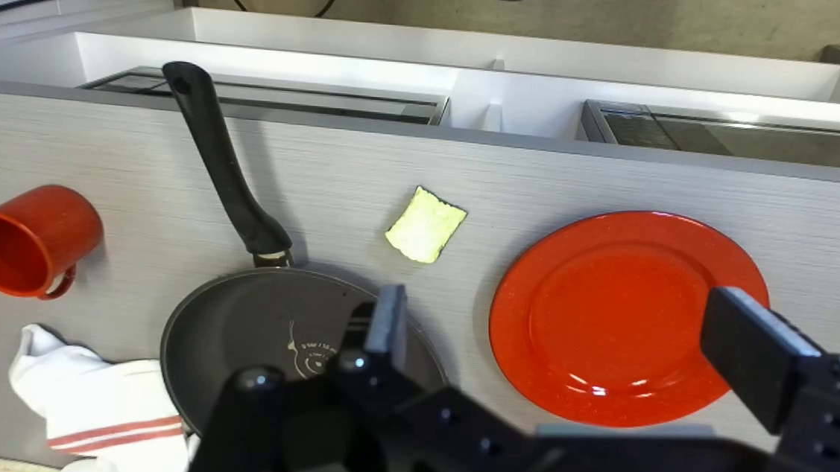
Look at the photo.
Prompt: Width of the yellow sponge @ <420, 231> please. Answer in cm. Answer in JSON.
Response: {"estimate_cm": 4.9}

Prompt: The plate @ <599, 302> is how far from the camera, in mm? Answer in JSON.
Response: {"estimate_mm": 544}

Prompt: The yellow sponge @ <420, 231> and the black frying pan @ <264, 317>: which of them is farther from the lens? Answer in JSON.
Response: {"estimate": "black frying pan"}

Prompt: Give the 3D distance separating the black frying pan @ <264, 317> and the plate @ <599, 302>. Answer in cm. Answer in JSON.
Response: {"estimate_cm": 35.9}

